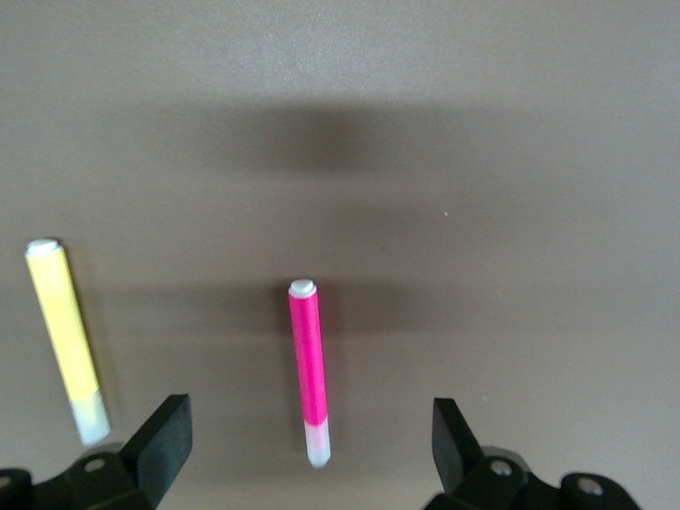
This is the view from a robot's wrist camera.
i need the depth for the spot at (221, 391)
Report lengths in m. approx. 0.26 m
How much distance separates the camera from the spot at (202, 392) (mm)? approx. 260 mm
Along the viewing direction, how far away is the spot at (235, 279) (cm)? approx. 23 cm
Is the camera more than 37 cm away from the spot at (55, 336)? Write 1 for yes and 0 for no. 0
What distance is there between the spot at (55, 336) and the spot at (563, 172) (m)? approx. 0.30 m
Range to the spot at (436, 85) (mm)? approx. 200 mm
